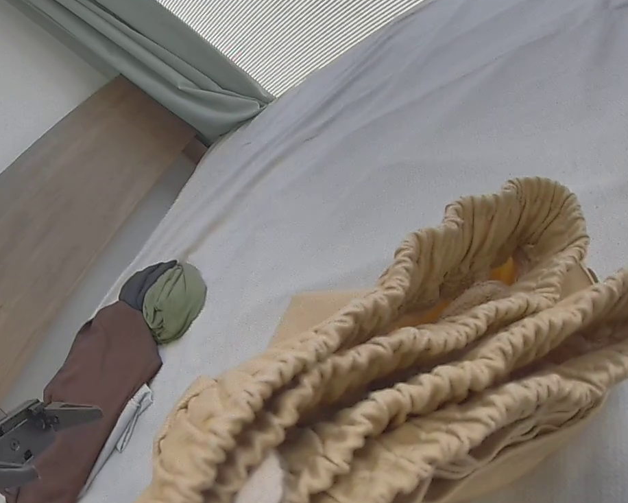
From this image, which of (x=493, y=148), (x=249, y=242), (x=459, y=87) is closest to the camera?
(x=493, y=148)

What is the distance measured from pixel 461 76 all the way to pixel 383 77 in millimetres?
214

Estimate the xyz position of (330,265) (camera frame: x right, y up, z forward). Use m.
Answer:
(0.015, -0.012, 0.326)

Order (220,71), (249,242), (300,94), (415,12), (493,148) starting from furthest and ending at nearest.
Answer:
(220,71), (300,94), (415,12), (249,242), (493,148)

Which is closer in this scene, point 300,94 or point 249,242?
point 249,242

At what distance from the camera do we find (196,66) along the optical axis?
1132mm

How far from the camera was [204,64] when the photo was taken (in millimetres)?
1133

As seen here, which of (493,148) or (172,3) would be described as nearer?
(493,148)

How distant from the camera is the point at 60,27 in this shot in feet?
3.19

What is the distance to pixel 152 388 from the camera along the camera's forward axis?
1.263 ft

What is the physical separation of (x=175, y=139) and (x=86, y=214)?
481 mm

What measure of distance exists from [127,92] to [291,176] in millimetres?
1023

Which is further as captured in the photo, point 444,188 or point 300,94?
point 300,94

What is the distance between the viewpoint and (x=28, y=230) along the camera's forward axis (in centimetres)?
78.8

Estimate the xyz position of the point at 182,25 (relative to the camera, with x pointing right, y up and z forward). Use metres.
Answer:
(-0.391, 0.761, 1.037)

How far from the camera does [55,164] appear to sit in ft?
2.97

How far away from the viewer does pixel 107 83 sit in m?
1.14

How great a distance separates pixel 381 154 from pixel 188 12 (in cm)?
107.4

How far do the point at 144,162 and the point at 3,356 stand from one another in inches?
30.73

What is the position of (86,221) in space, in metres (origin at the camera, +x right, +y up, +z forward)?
(-0.671, 0.111, 0.925)

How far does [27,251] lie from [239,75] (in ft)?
2.92

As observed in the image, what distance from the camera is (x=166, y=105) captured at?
1.18 m

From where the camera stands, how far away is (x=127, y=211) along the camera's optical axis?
1036mm
